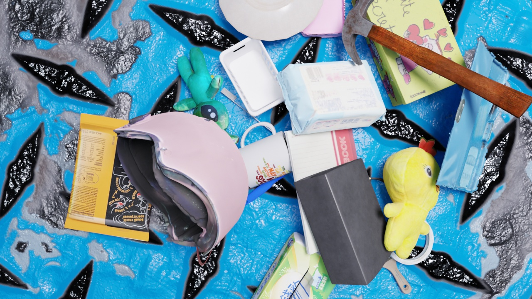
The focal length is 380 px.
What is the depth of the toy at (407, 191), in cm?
65.5
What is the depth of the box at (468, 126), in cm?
64.1
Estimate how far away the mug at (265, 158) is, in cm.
68.2
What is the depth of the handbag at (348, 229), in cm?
65.3
